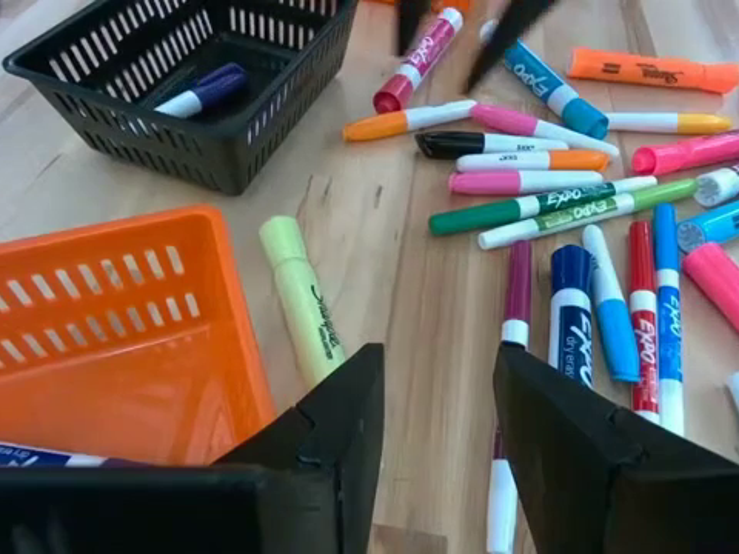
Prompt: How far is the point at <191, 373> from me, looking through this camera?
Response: 197mm.

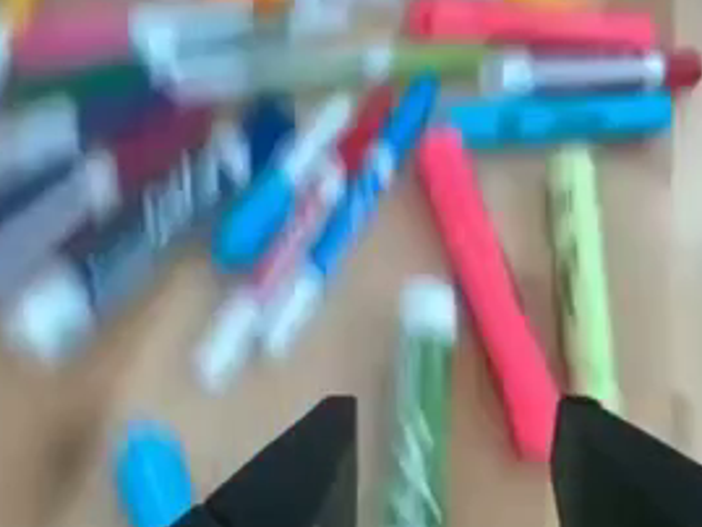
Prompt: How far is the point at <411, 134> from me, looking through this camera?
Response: 308mm.

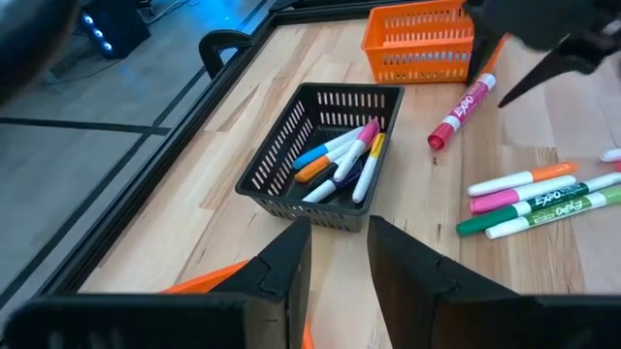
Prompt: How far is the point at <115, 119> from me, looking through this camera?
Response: 2252mm.

